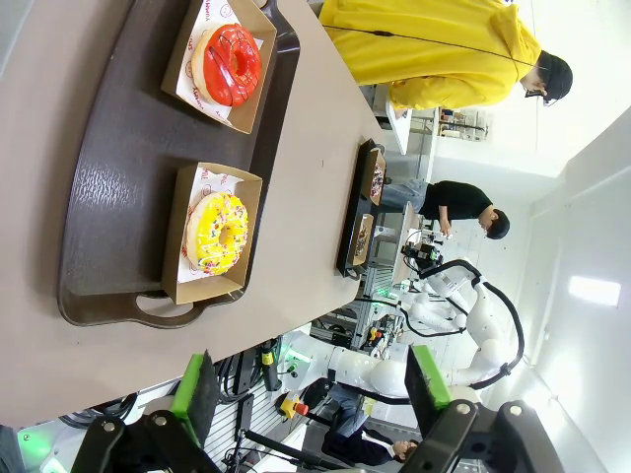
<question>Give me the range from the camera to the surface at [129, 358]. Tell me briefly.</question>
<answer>Roughly 32.7 cm from the viewpoint.</answer>
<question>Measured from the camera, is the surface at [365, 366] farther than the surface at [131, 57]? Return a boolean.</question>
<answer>True</answer>
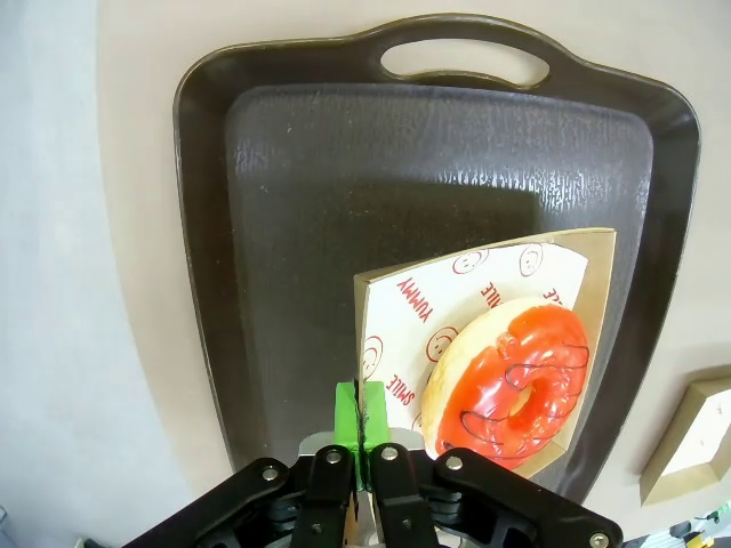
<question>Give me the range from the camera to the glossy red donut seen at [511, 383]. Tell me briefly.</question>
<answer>Roughly 15.5 cm from the viewpoint.</answer>
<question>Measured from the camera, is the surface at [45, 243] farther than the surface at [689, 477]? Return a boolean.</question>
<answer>True</answer>
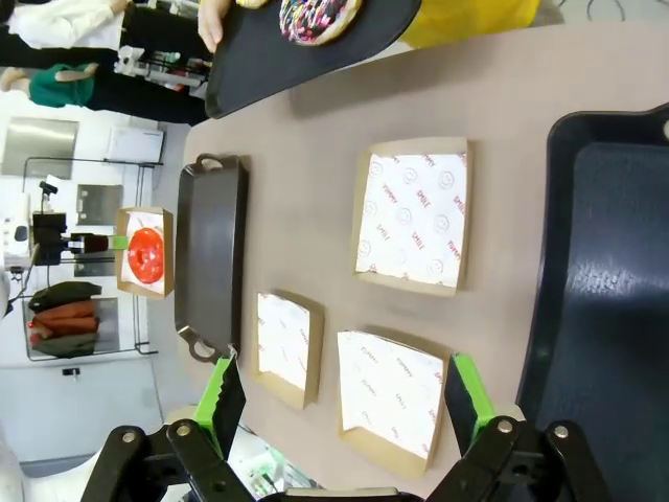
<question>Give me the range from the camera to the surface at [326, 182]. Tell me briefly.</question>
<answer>Roughly 48.9 cm from the viewpoint.</answer>
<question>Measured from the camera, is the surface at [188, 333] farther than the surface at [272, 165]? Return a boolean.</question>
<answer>True</answer>
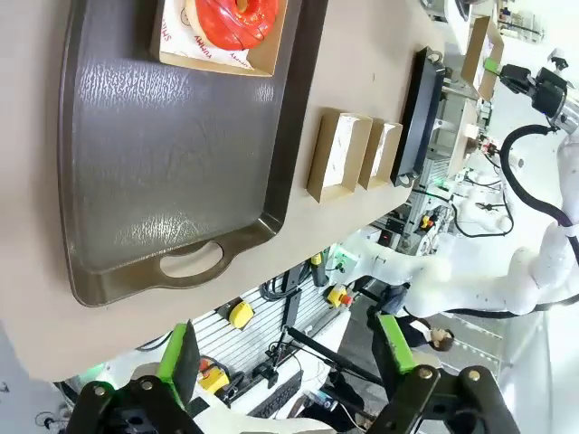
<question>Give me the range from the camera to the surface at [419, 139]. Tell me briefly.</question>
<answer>Roughly 95.7 cm from the viewpoint.</answer>
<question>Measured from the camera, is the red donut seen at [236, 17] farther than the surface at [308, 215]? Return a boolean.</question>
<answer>False</answer>
